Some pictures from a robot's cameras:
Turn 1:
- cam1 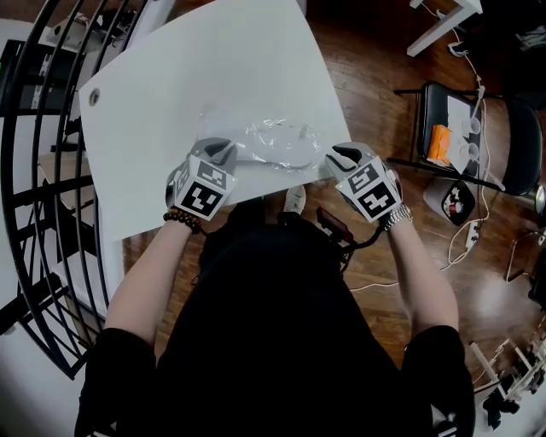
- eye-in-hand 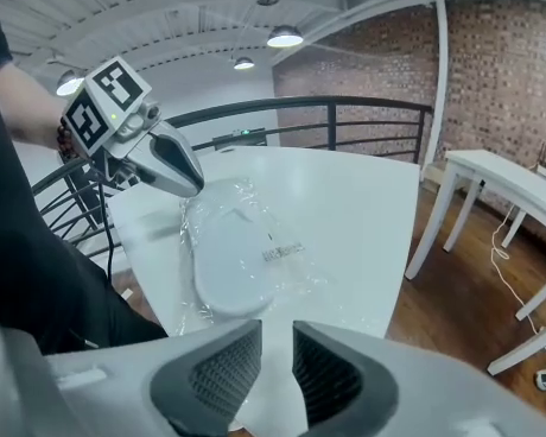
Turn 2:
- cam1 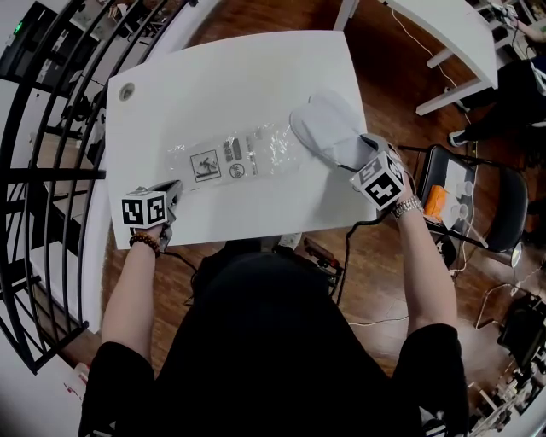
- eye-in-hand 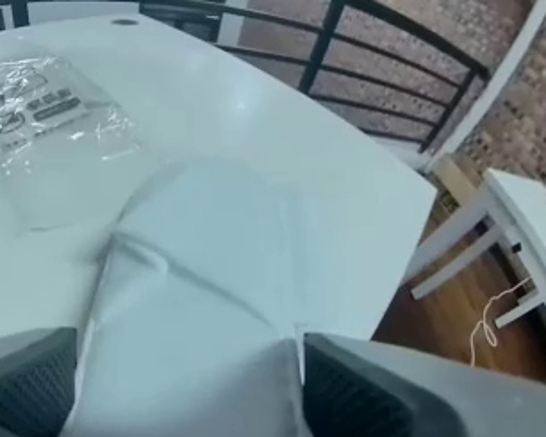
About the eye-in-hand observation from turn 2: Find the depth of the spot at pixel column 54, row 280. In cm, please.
12.8
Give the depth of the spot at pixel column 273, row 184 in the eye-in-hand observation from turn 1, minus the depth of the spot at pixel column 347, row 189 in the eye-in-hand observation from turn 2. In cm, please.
7.7
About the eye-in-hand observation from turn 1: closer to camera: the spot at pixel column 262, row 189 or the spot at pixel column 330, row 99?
spot at pixel column 262, row 189
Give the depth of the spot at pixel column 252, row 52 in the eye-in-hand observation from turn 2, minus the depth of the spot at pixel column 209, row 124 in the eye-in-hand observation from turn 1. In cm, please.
-390.6
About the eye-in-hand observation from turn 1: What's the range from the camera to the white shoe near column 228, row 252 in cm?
21.8
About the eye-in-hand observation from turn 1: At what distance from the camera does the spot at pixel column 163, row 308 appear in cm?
15.6
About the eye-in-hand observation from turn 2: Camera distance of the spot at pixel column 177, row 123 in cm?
27.4
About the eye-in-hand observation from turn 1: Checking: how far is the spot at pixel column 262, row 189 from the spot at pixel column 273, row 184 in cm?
3.1
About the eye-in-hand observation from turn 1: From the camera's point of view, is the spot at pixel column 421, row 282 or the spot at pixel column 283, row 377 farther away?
spot at pixel column 421, row 282
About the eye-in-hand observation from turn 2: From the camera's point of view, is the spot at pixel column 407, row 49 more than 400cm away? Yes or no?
no
